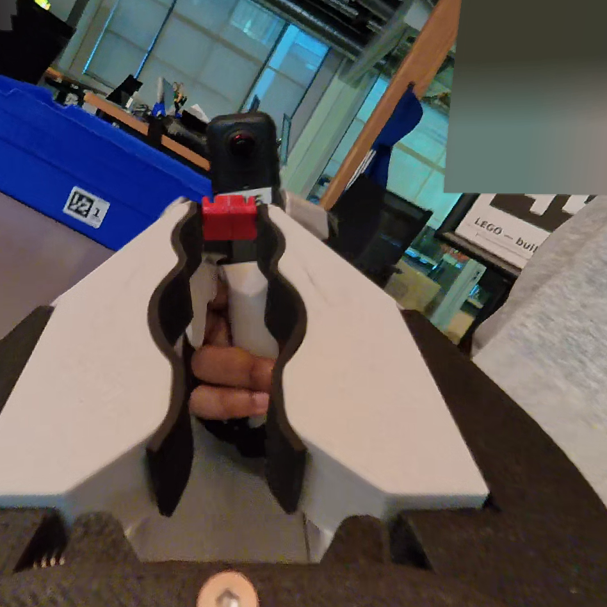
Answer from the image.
Depth reading at the point at (104, 199)? Answer in a sentence.
I'd say 50.1 cm.
Between the point at (38, 174) and the point at (544, 531), what's the distance? Answer in a sentence.
My estimate is 53.3 cm.
What distance separates the point at (544, 531) from the camera? Tell me briefly.
About 6.7 cm from the camera.
Give me the depth of the point at (116, 225). Tell me briefly.
Roughly 51.4 cm from the viewpoint.
Can you tell me which is farther away, the point at (38, 174) or the point at (228, 473)? Answer in a sentence.
That's the point at (38, 174).
the point at (518, 433) further than 3.6 cm from cam
yes
What's the depth of the point at (166, 409) in this frame? Tell me briefly.
Maybe 7.5 cm.
